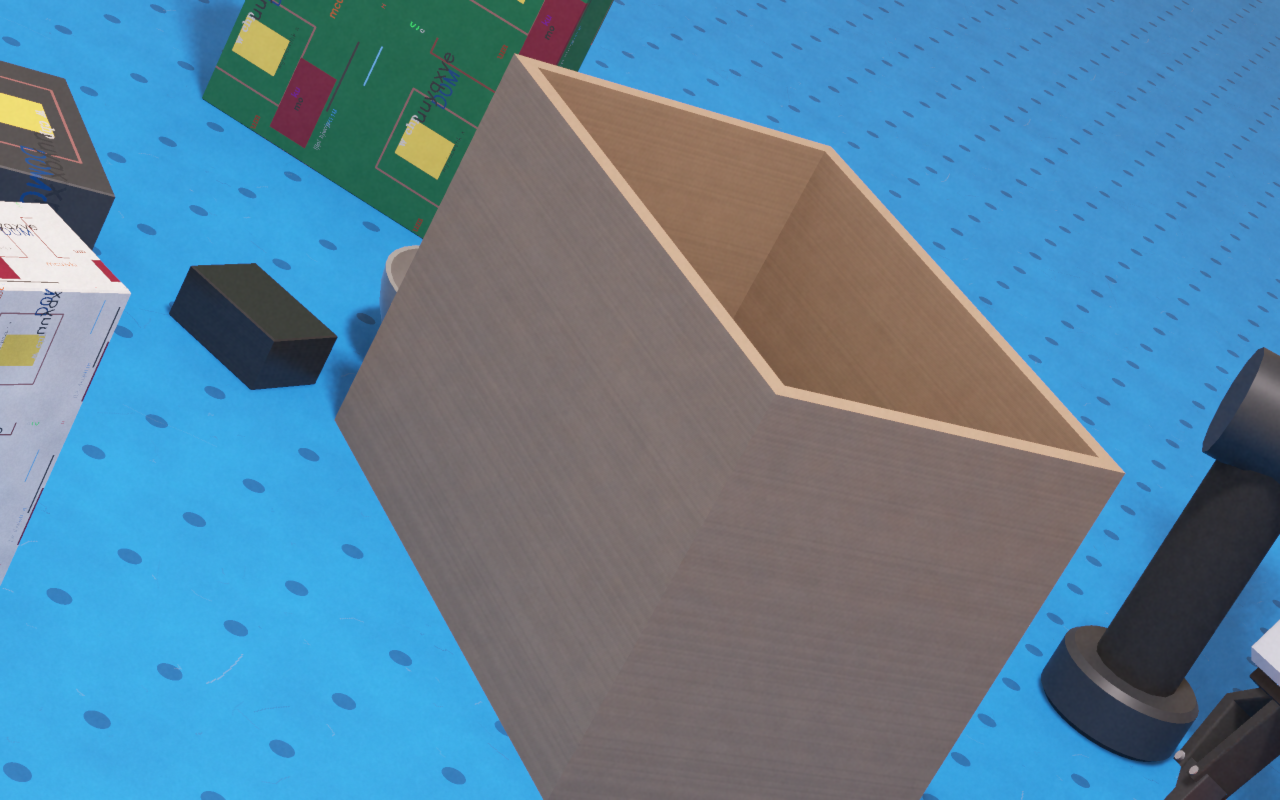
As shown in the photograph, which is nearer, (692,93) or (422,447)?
(422,447)

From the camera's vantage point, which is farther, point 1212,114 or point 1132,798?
point 1212,114

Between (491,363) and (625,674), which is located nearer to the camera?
(625,674)

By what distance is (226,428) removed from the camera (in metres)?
1.38

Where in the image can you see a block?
(252,325)

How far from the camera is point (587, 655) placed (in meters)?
1.21

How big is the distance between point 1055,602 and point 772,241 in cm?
33.6

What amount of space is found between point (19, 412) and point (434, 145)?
25.12 inches

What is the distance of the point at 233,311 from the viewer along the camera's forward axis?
1.43 metres

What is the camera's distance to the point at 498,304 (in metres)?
1.32

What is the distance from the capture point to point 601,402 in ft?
4.06

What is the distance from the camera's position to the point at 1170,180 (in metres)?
2.69

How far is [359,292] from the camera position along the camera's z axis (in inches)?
62.53

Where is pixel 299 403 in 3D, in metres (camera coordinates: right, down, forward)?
(-0.176, 0.002, 1.435)

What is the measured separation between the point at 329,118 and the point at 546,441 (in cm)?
49.4

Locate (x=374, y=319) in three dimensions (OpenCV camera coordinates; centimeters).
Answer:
(-14.9, -4.5, 156.6)

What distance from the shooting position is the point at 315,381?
1459mm

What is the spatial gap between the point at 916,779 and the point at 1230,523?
0.28 m
